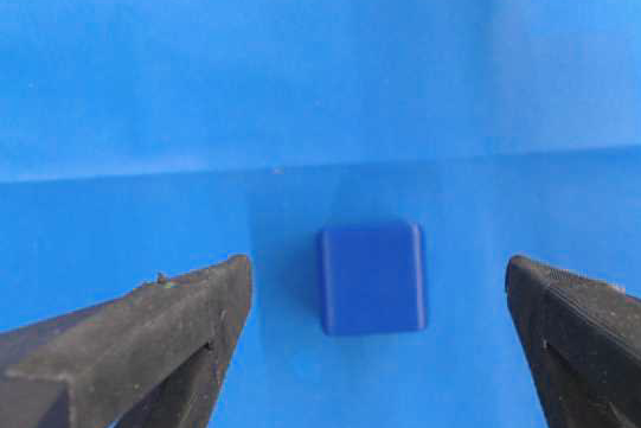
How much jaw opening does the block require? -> Roughly 3.9 cm.
